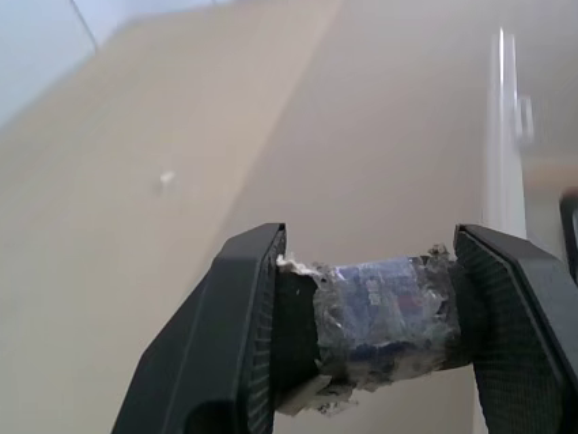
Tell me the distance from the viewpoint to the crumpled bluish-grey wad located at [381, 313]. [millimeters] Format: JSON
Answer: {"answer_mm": 85}
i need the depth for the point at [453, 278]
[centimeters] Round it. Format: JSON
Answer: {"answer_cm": 9}
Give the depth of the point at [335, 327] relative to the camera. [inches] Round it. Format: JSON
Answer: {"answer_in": 3}
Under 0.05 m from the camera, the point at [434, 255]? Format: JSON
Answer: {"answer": false}
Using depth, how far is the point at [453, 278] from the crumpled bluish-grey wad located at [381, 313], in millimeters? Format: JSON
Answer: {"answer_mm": 15}
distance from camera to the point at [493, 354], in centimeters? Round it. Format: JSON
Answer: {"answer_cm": 8}
